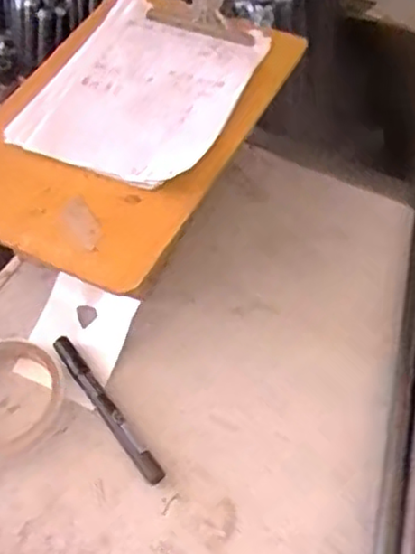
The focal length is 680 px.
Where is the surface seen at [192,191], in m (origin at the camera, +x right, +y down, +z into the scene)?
(-0.011, -0.061, 0.492)

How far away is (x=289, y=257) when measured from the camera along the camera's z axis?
2.021 ft

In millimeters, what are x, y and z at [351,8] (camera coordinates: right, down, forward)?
(167, -310, 797)

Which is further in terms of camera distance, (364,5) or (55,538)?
(364,5)

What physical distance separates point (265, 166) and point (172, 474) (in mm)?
327

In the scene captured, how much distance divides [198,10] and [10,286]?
11.31 inches

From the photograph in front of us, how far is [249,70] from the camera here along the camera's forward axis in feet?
1.836

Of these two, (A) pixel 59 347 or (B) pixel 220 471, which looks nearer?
(B) pixel 220 471

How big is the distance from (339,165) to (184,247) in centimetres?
40.7

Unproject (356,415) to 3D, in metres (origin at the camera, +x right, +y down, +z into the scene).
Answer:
(0.112, 0.104, 0.514)

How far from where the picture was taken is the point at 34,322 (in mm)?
583

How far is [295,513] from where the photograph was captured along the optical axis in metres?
0.469

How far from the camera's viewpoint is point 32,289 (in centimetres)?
59.1

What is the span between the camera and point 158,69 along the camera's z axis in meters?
0.562

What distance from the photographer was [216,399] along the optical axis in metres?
0.525

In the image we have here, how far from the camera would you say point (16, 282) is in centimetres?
59.1

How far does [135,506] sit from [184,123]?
11.27 inches

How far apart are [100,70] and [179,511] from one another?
349 millimetres

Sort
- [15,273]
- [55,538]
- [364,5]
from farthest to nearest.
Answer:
[364,5], [15,273], [55,538]

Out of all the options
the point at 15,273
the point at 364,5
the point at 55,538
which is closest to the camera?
the point at 55,538

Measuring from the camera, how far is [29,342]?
0.546 metres

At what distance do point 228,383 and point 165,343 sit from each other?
60 mm
